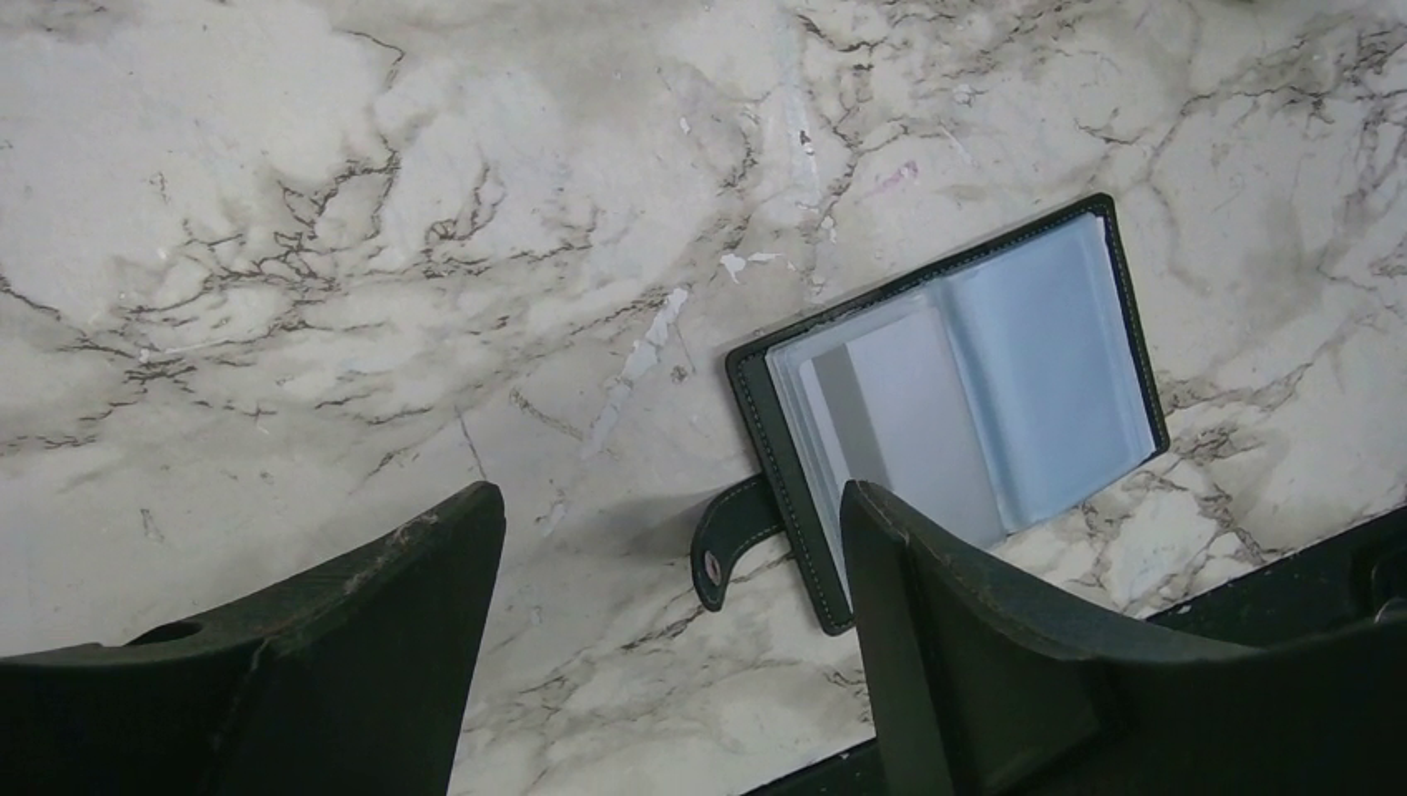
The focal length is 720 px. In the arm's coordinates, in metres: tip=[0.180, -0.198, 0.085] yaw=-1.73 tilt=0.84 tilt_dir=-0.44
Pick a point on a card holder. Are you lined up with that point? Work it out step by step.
Card holder: pixel (954, 390)
Going straight down, the gripper lands at: (612, 452)
Error right in the image ≈ 0.114 m
Error up in the image ≈ 0.017 m
Image right, in the arm's axes = (cos(yaw), sin(yaw)) = (cos(-1.73), sin(-1.73)) = (-0.159, -0.987)
Image up, in the arm's axes = (-sin(yaw), cos(yaw)) = (0.987, -0.159)
Move = error right × image right + error up × image up = 0.114 × (-0.159, -0.987) + 0.017 × (0.987, -0.159) = (-0.001, -0.115) m
New position = tip + move = (0.180, -0.198) + (-0.001, -0.115) = (0.179, -0.313) m
Distance to move = √((-0.001)² + (-0.115)²) = 0.115 m
Lined up (within 0.02 m)? 0.115 ≥ 0.02, so no
